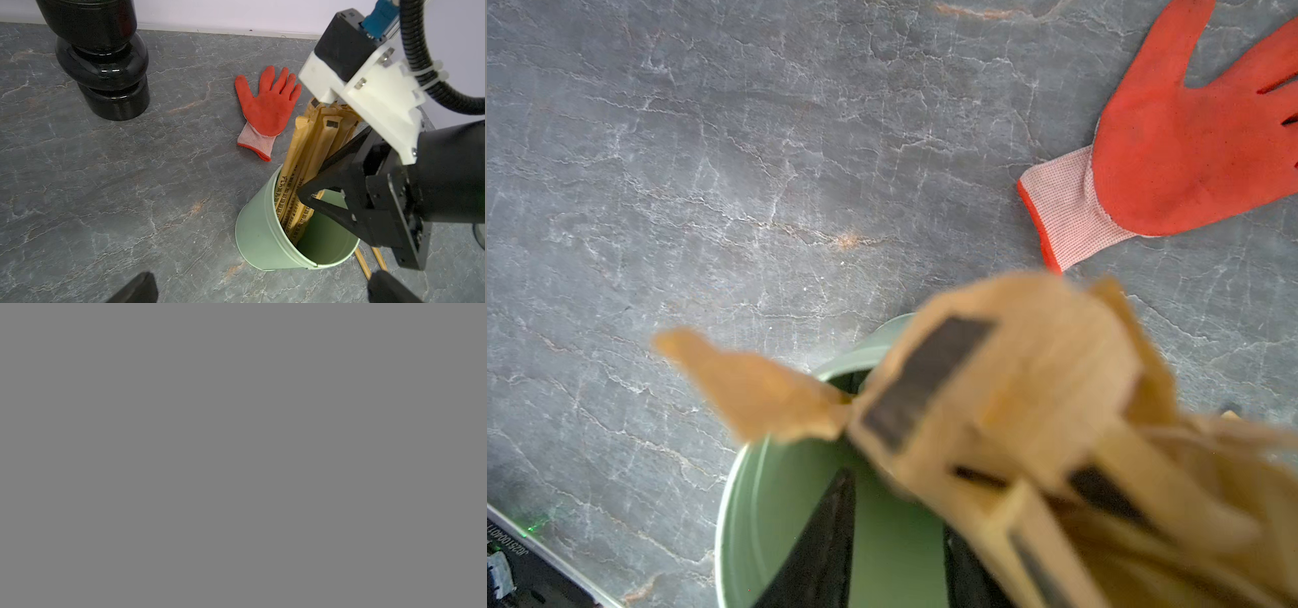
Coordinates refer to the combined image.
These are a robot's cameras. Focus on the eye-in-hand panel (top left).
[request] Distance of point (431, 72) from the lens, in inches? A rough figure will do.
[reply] 4 in
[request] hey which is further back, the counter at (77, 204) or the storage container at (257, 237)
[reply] The counter
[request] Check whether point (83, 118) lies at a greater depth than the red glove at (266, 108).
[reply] No
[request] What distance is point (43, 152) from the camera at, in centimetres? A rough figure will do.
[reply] 32 cm
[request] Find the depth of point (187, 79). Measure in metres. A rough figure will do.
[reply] 0.44 m
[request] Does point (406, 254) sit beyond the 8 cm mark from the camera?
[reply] Yes
